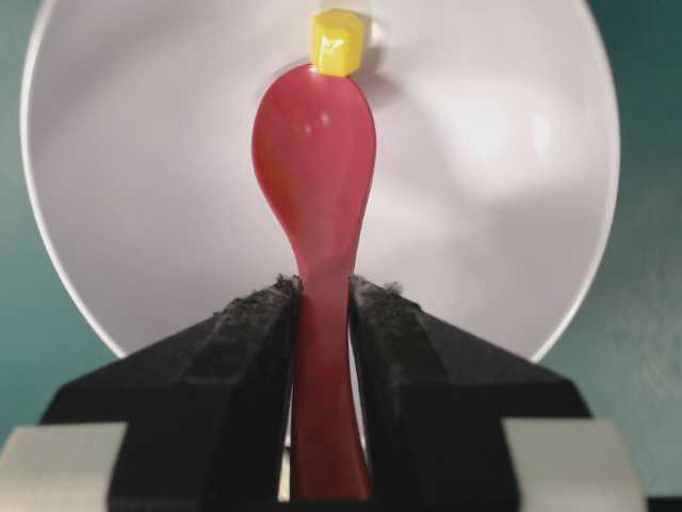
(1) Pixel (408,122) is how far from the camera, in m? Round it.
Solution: Estimated at 0.22 m.
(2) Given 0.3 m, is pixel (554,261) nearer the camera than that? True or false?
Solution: true
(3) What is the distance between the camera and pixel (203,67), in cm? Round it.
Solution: It's 21 cm away.
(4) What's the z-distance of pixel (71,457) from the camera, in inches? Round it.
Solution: Roughly 3 in.
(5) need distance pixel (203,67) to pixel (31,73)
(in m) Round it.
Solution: 0.05 m
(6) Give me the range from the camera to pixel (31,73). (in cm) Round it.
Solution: It's roughly 17 cm from the lens.
